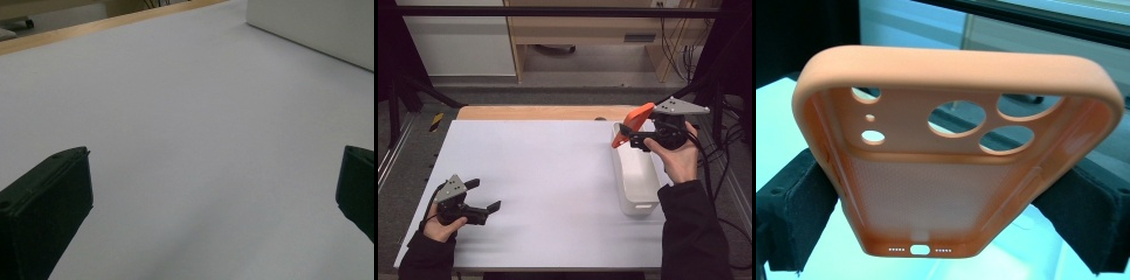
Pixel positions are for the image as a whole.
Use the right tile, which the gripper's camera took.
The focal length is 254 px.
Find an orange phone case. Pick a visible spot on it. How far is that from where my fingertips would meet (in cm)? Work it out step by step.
Where the fingertips would meet: at (931, 159), depth ≈ 11.2 cm
Orange phone case: at (944, 175), depth ≈ 8.8 cm
Forward = object depth - fingertip depth = 8.8 - 11.2 = -2.4 cm
Right of the fingertips ≈ 0.3 cm
Down from the fingertips ≈ 0.4 cm
Total distance = sqrt(forward^2 + right^2 + down^2) = sqrt((-2.4)^2 + 0.3^2 + 0.4^2) = 2.5 cm
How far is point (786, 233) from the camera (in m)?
0.07
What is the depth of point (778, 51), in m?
1.14
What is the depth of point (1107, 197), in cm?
6.6
